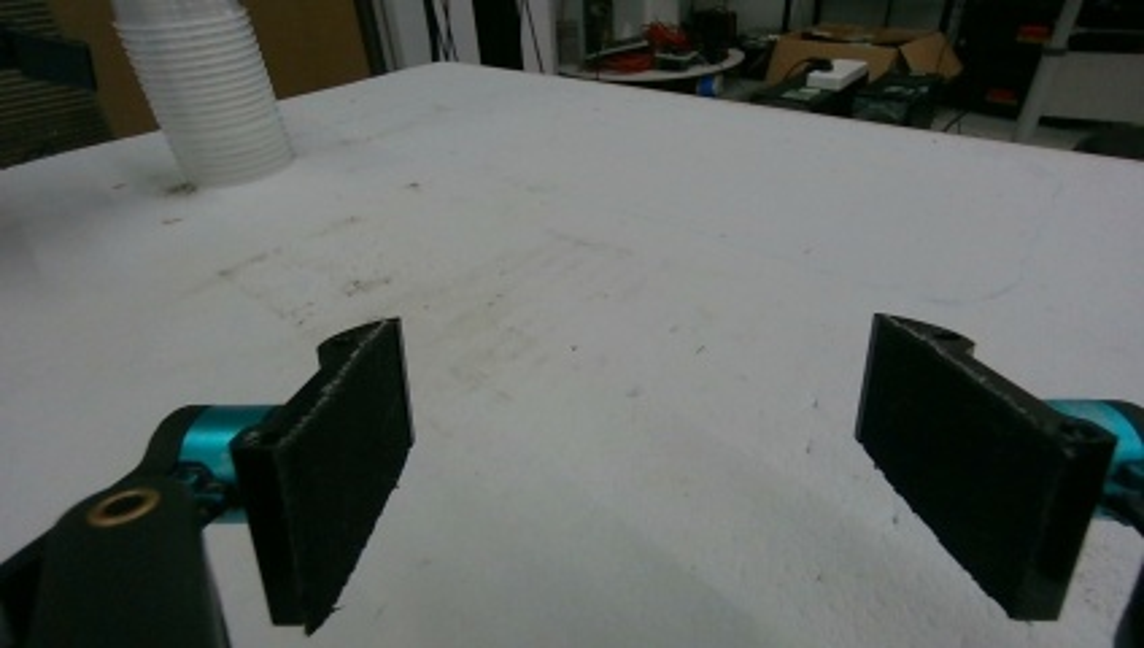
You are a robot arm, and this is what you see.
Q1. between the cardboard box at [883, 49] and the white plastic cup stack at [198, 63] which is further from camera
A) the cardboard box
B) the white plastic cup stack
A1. A

